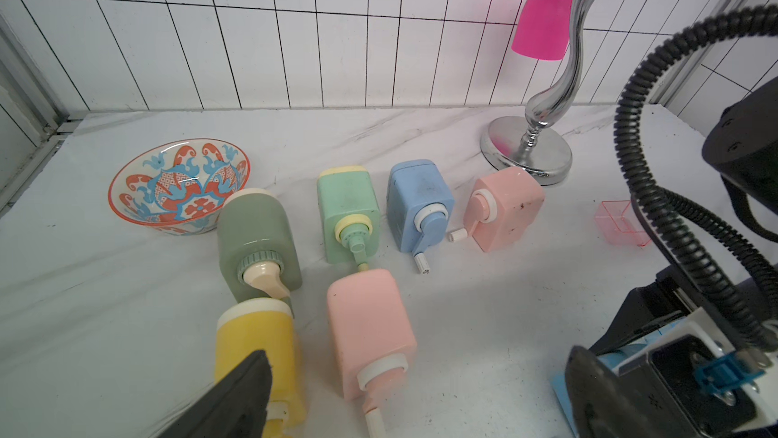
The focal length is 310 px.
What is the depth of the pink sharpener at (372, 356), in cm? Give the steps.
True size ≈ 5.2 cm
Opposite edges: (337, 363), (415, 349)
Size in pixels = √((415 − 337)² + (363 − 349)²) = 79 px
Distance from the camera = focal length × true size ÷ size in pixels = 310 × 5.2 ÷ 79 = 20.4 cm
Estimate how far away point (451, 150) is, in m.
0.483
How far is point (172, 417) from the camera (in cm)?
22.0
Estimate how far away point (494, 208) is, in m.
0.313
